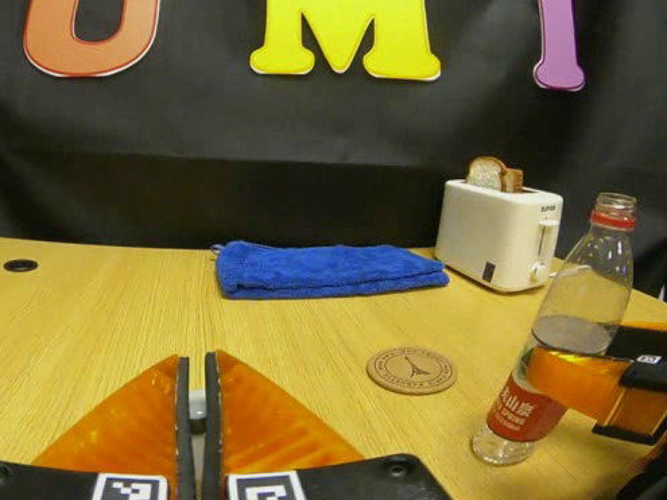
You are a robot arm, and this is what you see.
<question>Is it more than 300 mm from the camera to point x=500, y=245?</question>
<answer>Yes.</answer>
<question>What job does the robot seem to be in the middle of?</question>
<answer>It seems to be handling a plastic bottle with one of its grippers, perhaps to place it somewhere on the table.</answer>
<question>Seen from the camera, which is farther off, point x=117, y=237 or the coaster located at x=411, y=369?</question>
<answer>point x=117, y=237</answer>
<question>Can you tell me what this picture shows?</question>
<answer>A wooden table in front of a black backdrop with colourful letters holds a folded blue cloth, a white toaster with bread in it, a round brown coaster and a clear bottle with a red label, with orange gripper fingers in the foreground and at the right.</answer>
